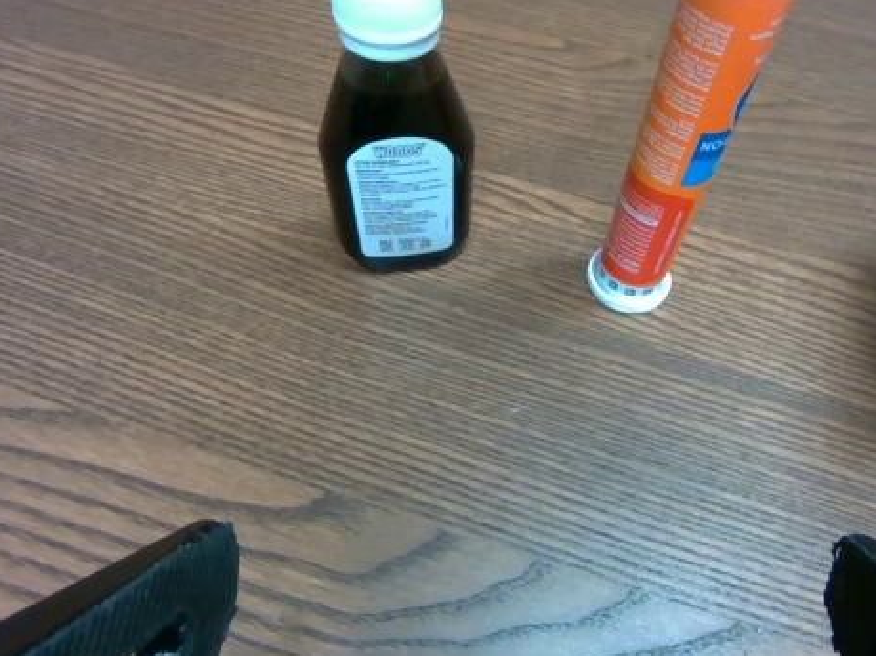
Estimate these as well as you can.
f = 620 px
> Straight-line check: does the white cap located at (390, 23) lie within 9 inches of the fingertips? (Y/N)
Y
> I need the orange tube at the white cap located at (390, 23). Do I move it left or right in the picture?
left
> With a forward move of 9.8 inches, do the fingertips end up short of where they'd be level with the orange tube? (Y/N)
N
